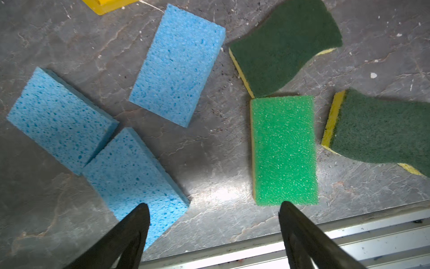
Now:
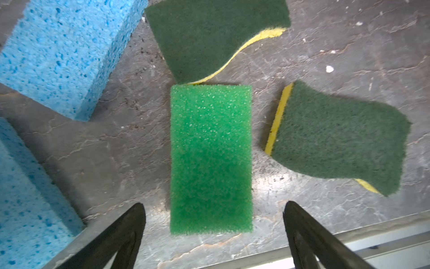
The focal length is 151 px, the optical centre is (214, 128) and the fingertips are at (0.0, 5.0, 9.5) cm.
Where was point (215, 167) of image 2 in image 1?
[288, 156]
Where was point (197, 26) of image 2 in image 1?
[271, 55]
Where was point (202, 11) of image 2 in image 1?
[274, 43]
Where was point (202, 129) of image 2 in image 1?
[276, 130]
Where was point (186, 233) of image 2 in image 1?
[268, 205]
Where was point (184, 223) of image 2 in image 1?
[267, 197]
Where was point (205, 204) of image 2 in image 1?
[281, 184]
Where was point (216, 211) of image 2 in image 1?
[289, 189]
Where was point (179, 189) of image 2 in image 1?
[262, 173]
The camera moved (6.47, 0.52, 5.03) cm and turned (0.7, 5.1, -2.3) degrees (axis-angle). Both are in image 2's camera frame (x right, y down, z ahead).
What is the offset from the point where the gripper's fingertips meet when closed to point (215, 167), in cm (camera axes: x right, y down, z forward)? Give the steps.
Same point in image 1: (288, 156)
Lens distortion: small
With the camera's turn undone = (288, 156) rotated by (-0.7, -5.1, 2.3) degrees = (271, 159)
Disparity in x = 271 − 215 = 56 px
Pixels from centre = 271 − 214 = 57 px
Depth = (focal length × move right − pixels from centre × move ahead) / disparity = (151 × 6.47 − 57 × 5.03) / 56 = (976.97 − 286.71) / 56 = 690.26 / 56 = 12.3 cm
Right of the camera ≈ 0.1 cm
Down from the camera ≈ 2.9 cm
From the fingertips = (right, down, depth) − fingertips = (0.1, 2.9, 12.3) − (0.0, 5.0, 9.5) = (0.1, -2.1, 2.8) cm
Between the fingers? no
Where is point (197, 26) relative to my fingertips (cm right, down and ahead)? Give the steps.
Same point in image 1: (271, 55)
Lens distortion: small
With the camera's turn undone = (271, 55) rotated by (-0.7, -5.1, 2.3) degrees = (259, 61)
Disparity in x = 259 − 197 = 62 px
Pixels from centre = 259 − 214 = 45 px
Depth = (focal length × move right − pixels from centre × move ahead) / disparity = (151 × 6.47 − 45 × 5.03) / 62 = (976.97 − 226.35) / 62 = 750.62 / 62 = 12.1 cm
Right of the camera ≈ -1.4 cm
Down from the camera ≈ -7.7 cm
From the fingertips = (right, down, depth) − fingertips = (-1.4, -7.7, 12.1) − (0.0, 5.0, 9.5) = (-1.4, -12.7, 2.6) cm
Between the fingers? no
